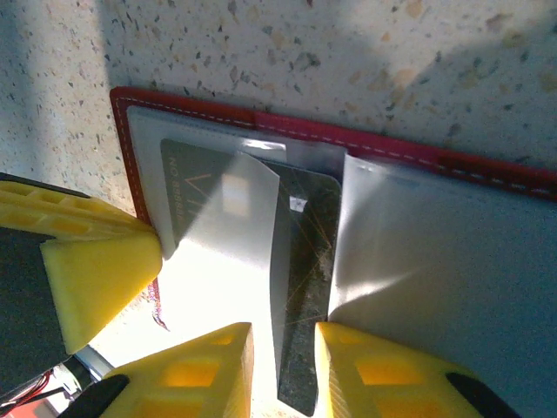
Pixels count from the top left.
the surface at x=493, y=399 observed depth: 55 millimeters
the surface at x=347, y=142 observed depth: 70 millimeters
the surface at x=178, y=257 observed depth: 121 millimeters
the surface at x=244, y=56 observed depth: 79 millimeters
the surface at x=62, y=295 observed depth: 92 millimeters
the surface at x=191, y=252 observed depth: 115 millimeters
